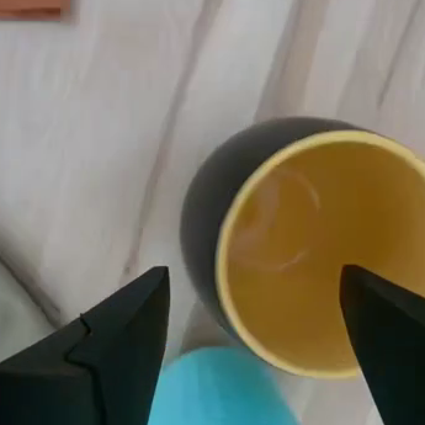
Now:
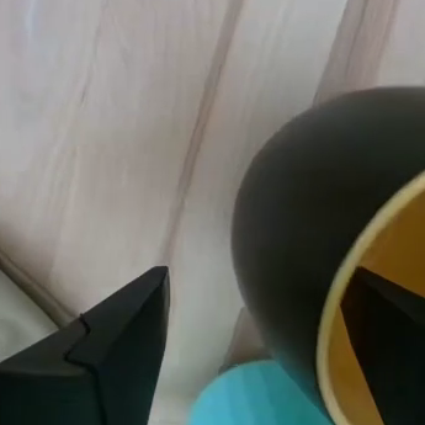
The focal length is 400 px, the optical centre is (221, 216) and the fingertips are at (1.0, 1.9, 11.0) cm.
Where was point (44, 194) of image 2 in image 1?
[38, 204]
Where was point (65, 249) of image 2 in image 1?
[52, 248]
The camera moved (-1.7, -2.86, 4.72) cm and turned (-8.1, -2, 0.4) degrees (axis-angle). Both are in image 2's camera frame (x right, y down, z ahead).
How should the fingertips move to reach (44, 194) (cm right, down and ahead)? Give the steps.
Match in image 1: (38, 204)
Lens distortion: small
Corrected for the turn = (38, 204) rotated by (8.1, 2, -0.4) degrees = (52, 149)
Disparity in y = 149 - 194 = -45 px
Pixels from centre = 149 - 216 = -67 px
Depth = (focal length × move down - pixels from centre × move ahead) / disparity = (400 × (-2.86) - (-67) × 4.72) / (-45) = (-1144 - (-316.24)) / (-45) = -827.76 / (-45) = 18.4 cm
Right of the camera = (x - centre x) × depth / focal length = (44 - 221) × 18.4 / 400 = -8.1 cm
Down from the camera = (y - centre y) × depth / focal length = (194 - 216) × 18.4 / 400 = -1.0 cm
Offset = (right, down, depth) - fingertips = (-8.1, -1.0, 18.4) - (1.0, 1.9, 11.0) = (-9.1, -2.9, 7.4) cm
Between the fingers? no
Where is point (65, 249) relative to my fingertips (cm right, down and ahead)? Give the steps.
Match in image 1: (52, 248)
Lens distortion: small
Corrected for the turn = (52, 248) rotated by (8.1, 2, -0.4) degrees = (69, 192)
Disparity in y = 192 - 249 = -57 px
Pixels from centre = 192 - 216 = -24 px
Depth = (focal length × move down - pixels from centre × move ahead) / disparity = (400 × (-2.86) - (-24) × 4.72) / (-57) = (-1144 - (-113.28)) / (-57) = -1030.72 / (-57) = 18.1 cm
Right of the camera = (x - centre x) × depth / focal length = (65 - 221) × 18.1 / 400 = -7.1 cm
Down from the camera = (y - centre y) × depth / focal length = (249 - 216) × 18.1 / 400 = 1.5 cm
Offset = (right, down, depth) - fingertips = (-7.1, 1.5, 18.1) - (1.0, 1.9, 11.0) = (-8.1, -0.4, 7.1) cm
Between the fingers? no
